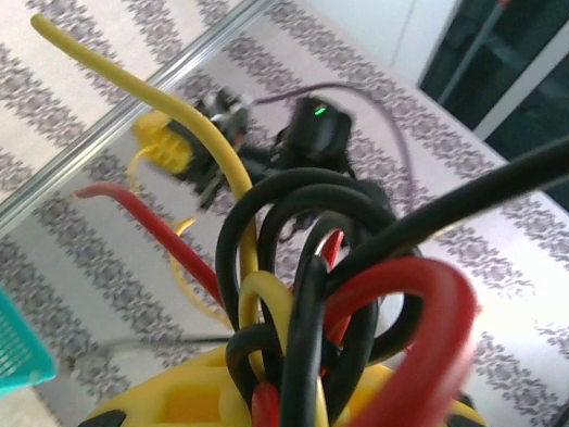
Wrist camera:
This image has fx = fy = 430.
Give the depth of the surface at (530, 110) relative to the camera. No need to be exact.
261 cm

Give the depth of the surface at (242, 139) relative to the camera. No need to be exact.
41 cm

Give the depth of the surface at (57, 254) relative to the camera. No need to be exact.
85 cm

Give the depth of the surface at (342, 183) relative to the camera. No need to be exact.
8 cm

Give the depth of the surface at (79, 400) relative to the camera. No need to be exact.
78 cm

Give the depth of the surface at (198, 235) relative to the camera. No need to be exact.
85 cm

